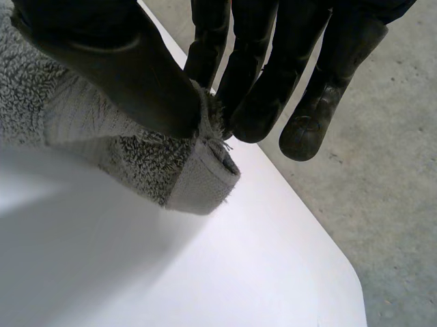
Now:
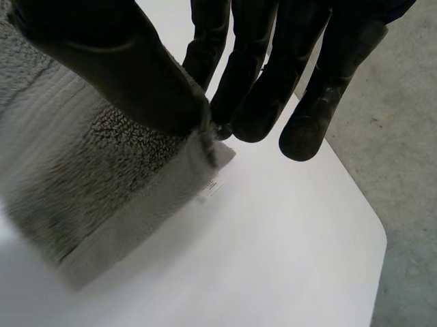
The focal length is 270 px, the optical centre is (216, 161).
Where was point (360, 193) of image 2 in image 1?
[327, 235]
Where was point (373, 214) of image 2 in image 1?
[343, 256]
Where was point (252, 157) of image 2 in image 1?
[216, 224]
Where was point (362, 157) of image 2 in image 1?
[325, 195]
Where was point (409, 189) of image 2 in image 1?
[375, 226]
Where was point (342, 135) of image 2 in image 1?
[301, 173]
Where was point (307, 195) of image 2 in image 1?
[284, 257]
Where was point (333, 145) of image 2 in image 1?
[293, 184]
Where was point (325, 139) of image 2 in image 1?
[284, 179]
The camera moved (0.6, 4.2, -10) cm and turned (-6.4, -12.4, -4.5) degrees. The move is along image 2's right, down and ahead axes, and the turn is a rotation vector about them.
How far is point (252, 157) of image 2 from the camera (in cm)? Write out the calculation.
Same point in image 1: (216, 224)
Lens distortion: small
With the camera's turn undone = (216, 224) rotated by (6.4, 12.4, 4.5) degrees = (271, 196)
Disparity in y = 196 - 157 = 39 px
Pixels from centre = 196 - 161 = 35 px
Depth = (focal length * move down - pixels from centre * move ahead) / disparity = (270 * 4.2 - 35 * (-10)) / 39 = (1134 - (-350)) / 39 = 1484 / 39 = 38.1 cm
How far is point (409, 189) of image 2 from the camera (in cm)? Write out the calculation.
Same point in image 1: (375, 226)
Lens distortion: small
With the camera's turn undone = (375, 226) rotated by (6.4, 12.4, 4.5) degrees = (455, 219)
Disparity in x = 455 - 409 = 46 px
Pixels from centre = 455 - 216 = 239 px
Depth = (focal length * move right - pixels from centre * move ahead) / disparity = (270 * 0.6 - 239 * (-10)) / 46 = (162 - (-2390)) / 46 = 2552 / 46 = 55.5 cm
